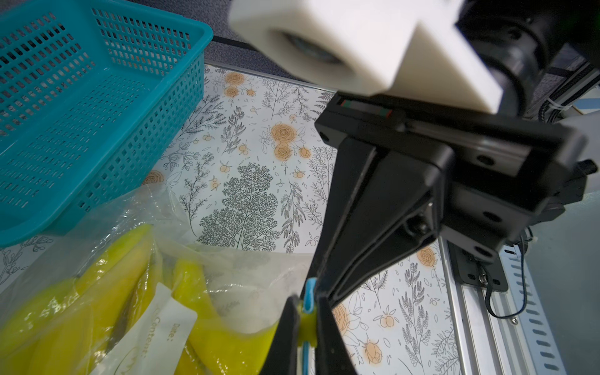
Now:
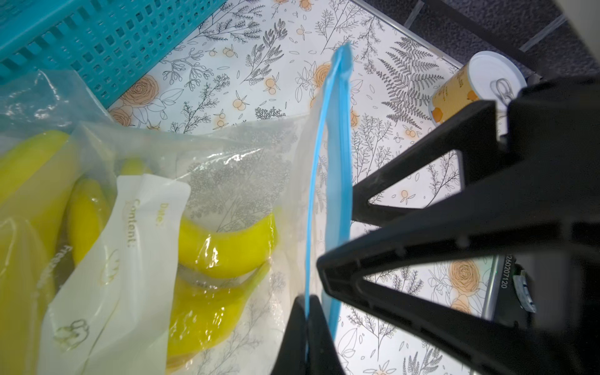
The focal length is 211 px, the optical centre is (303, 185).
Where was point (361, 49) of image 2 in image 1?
[297, 108]
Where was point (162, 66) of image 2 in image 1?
[161, 161]
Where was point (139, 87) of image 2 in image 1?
[148, 180]
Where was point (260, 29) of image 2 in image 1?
[224, 116]
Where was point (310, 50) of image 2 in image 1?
[263, 119]
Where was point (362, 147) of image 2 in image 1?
[319, 168]
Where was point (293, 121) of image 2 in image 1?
[266, 167]
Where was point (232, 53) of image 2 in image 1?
[210, 137]
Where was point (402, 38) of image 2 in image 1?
[322, 93]
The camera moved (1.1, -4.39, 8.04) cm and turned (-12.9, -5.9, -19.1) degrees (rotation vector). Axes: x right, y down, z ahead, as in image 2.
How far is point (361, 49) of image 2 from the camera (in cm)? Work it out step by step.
Match in image 1: (297, 108)
Lens distortion: small, but non-square pixels can throw off triangulation
Depth by eye ≈ 29.4 cm
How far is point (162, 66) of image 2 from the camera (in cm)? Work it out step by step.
Match in image 1: (161, 161)
Lens distortion: small, but non-square pixels can throw off triangulation
Depth by eye ≈ 23.9 cm
